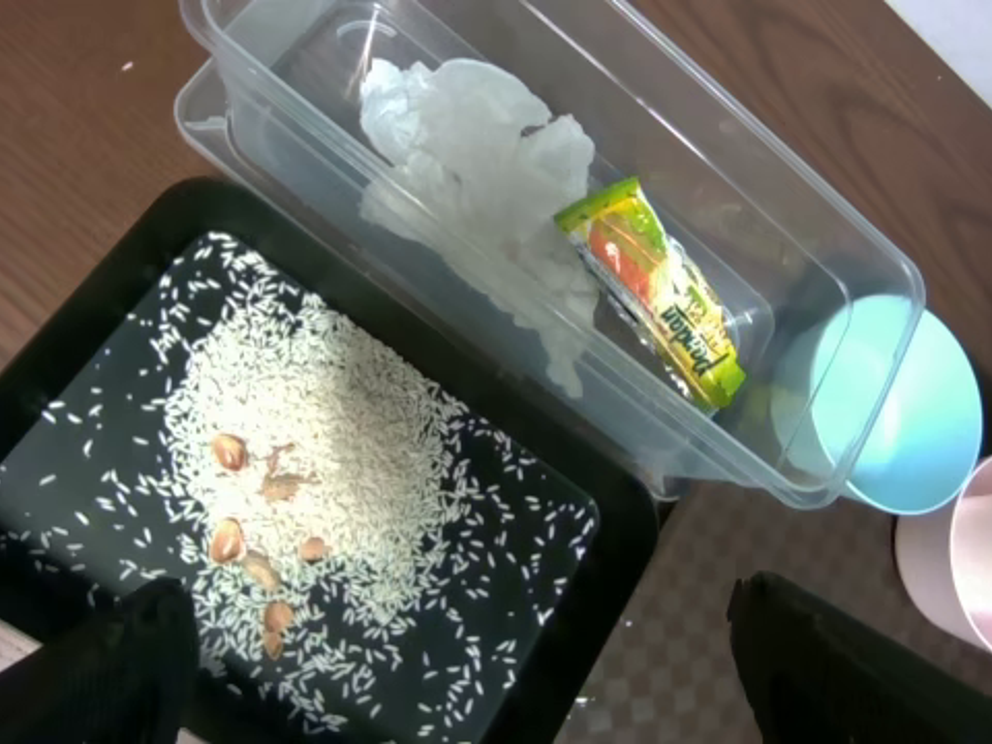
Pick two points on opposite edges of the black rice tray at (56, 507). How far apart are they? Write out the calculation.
Actual span ≈ 28.5 cm
Opposite edges: (28, 347), (576, 688)
Span in the image = √((576 - 28)² + (688 - 347)²) = 645 px
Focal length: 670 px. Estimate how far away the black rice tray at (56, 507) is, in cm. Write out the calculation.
Distance from the camera = focal length · actual span / span in the image = 670 · 28.5 / 645 = 29.6 cm
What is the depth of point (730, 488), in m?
0.379
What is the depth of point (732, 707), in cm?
35.9
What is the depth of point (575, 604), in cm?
33.8
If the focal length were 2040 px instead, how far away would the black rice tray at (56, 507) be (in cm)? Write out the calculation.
Distance from the camera = focal length · actual span / span in the image = 2040 · 28.5 / 645 = 90.1 cm
